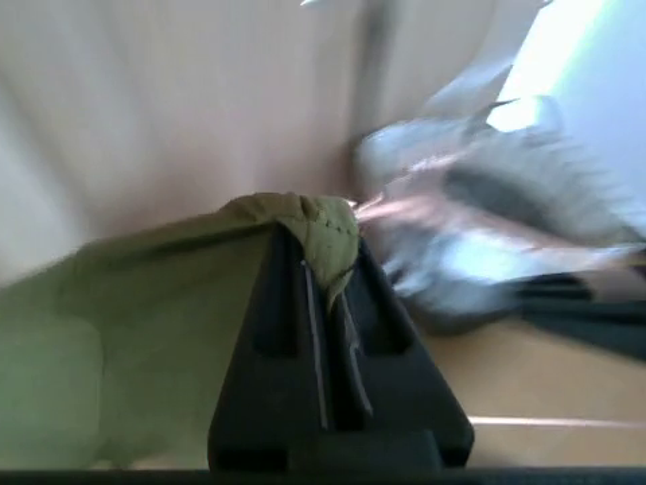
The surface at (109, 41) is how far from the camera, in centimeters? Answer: 60.7
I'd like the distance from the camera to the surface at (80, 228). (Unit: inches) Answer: 30.3
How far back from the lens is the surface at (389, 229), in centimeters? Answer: 87.2
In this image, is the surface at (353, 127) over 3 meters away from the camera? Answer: No.
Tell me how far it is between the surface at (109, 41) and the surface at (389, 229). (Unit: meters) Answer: 0.574
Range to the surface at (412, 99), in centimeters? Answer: 117.0
